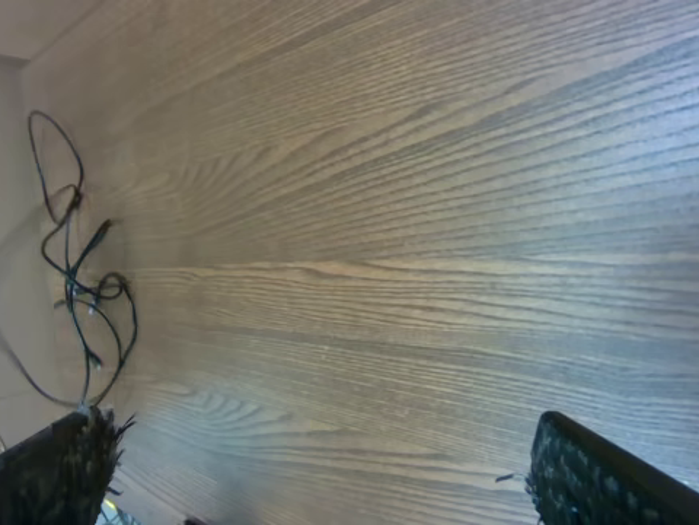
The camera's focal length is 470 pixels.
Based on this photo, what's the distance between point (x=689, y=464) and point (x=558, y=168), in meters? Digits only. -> 0.198
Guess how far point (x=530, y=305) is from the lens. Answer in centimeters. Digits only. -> 33.9
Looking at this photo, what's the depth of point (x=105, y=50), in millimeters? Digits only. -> 652
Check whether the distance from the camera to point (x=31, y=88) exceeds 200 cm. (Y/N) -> N.
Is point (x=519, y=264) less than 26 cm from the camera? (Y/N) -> N.
